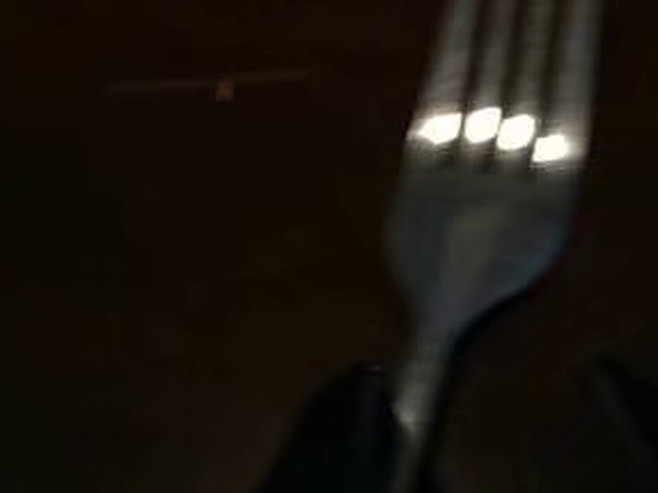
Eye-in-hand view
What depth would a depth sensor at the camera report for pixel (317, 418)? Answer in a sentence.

Pixel (317, 418) sits about 9.2 centimeters away.

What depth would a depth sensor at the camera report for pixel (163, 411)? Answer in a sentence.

Pixel (163, 411) sits about 11.8 centimeters away.

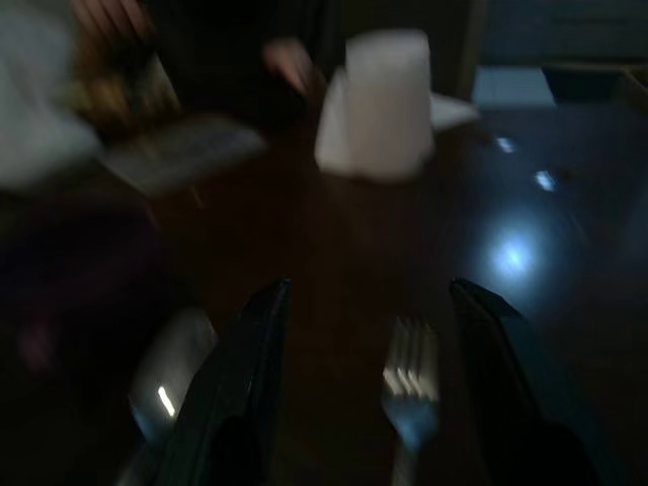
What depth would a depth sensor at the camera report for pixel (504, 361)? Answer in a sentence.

Pixel (504, 361) sits about 7.5 centimeters away.

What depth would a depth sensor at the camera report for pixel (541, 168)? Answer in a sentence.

Pixel (541, 168) sits about 38.5 centimeters away.

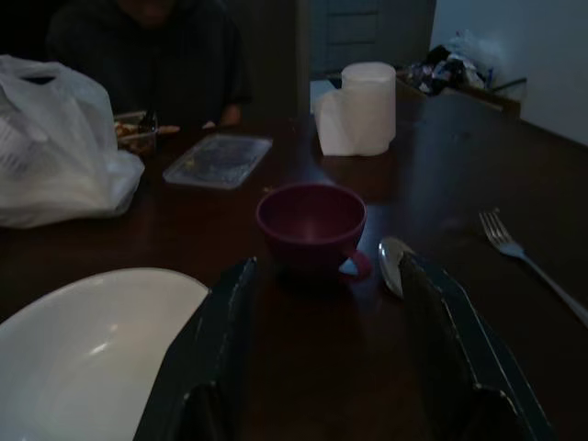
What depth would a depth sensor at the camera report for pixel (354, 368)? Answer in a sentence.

Pixel (354, 368) sits about 26.2 centimeters away.

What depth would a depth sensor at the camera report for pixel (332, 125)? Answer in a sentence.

Pixel (332, 125) sits about 55.4 centimeters away.

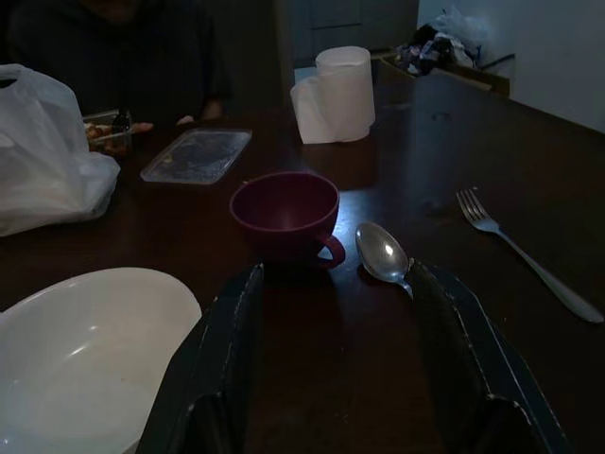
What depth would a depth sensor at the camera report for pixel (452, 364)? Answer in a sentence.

Pixel (452, 364) sits about 7.8 centimeters away.

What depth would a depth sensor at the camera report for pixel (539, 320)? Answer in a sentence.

Pixel (539, 320) sits about 28.4 centimeters away.

